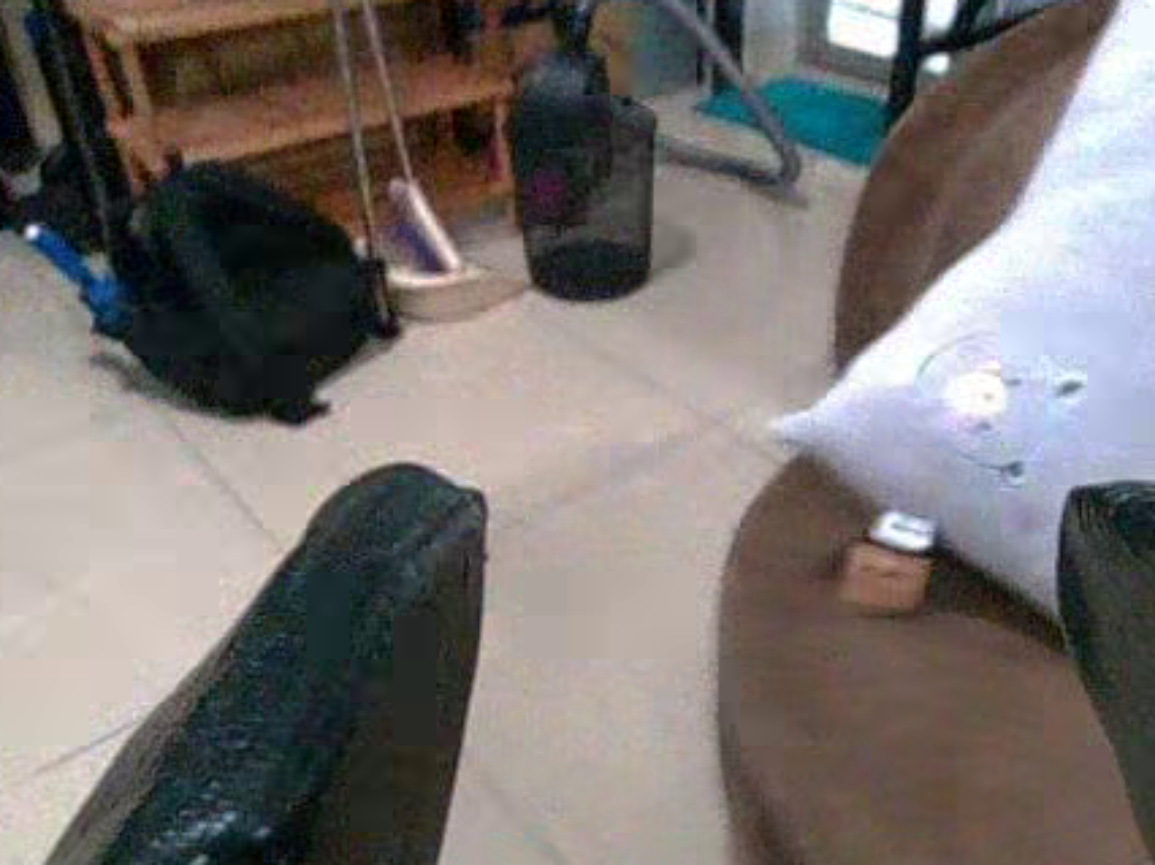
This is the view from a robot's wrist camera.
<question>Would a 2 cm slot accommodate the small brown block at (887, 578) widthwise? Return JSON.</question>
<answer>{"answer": false}</answer>
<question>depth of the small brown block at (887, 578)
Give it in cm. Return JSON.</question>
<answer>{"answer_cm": 62.3}</answer>
